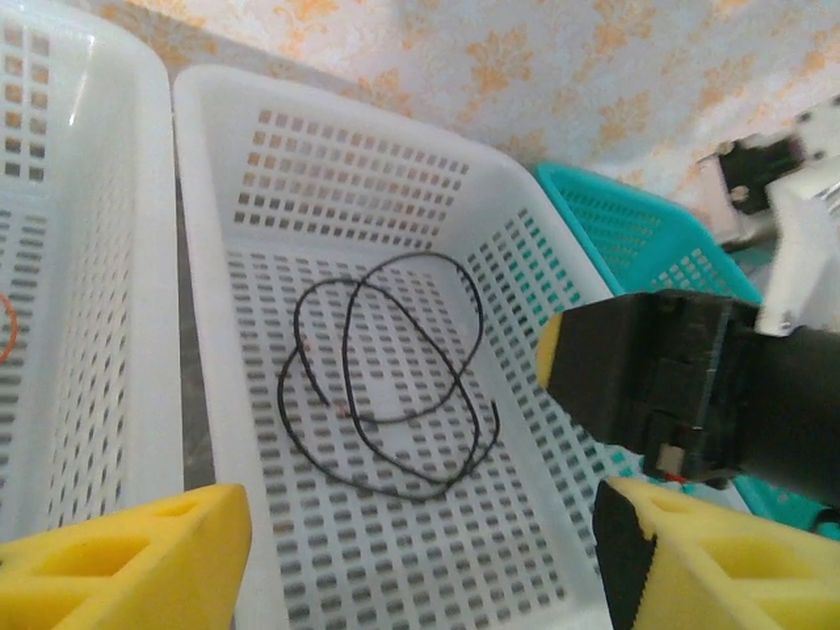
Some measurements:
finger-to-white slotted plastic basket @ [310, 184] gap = 0.293 metres
